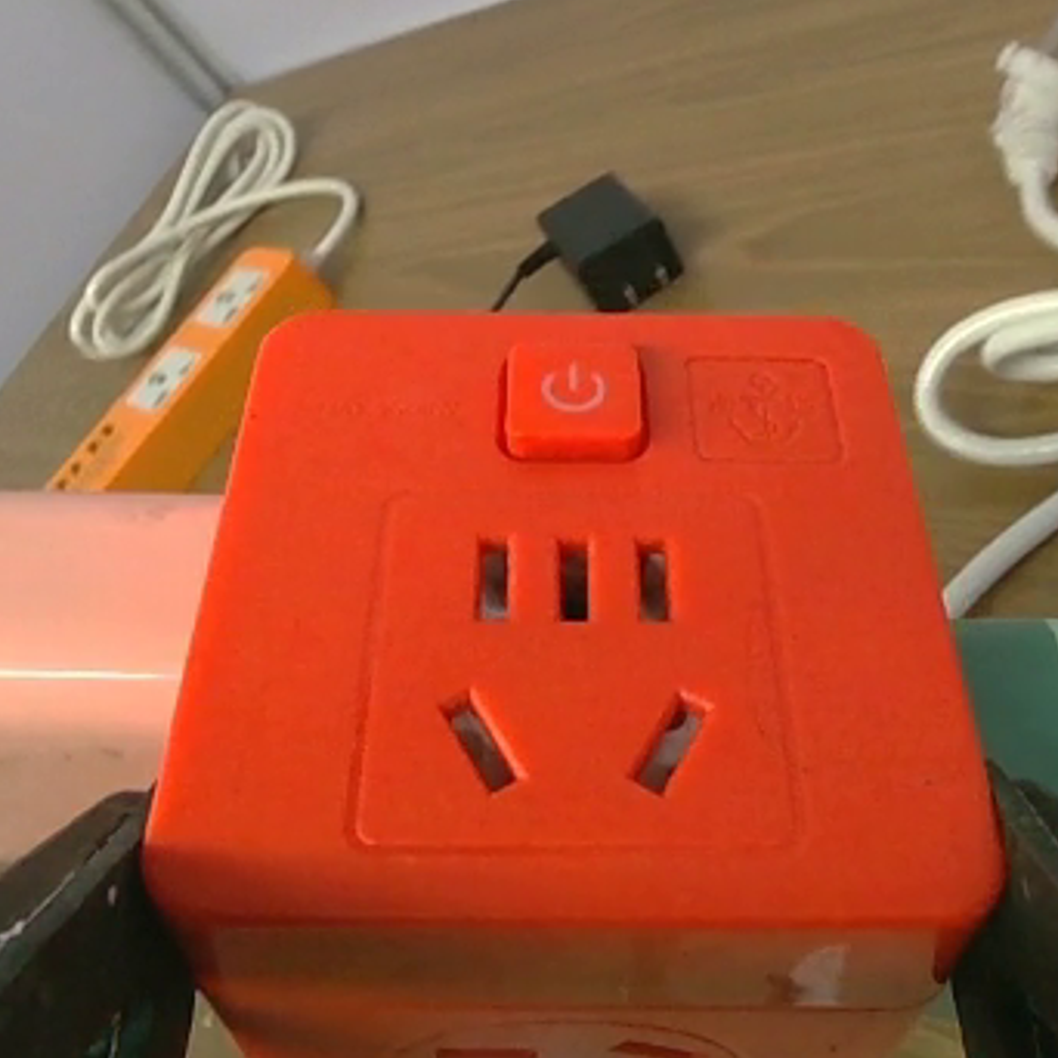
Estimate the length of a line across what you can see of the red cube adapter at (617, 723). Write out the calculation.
Real span ≈ 5.6 cm
Opposite edges: (174, 723), (972, 723)
Apparent span = 972 − 174 = 798 px
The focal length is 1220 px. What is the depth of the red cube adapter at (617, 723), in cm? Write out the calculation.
Depth = focal length × real span / apparent span = 1220 × 5.6 / 798 = 8.6 cm
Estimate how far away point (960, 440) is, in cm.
30.4
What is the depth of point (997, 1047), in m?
0.081
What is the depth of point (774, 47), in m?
0.497
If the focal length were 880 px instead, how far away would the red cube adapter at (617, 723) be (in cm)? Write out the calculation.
Depth = focal length × real span / apparent span = 880 × 5.6 / 798 = 6.2 cm
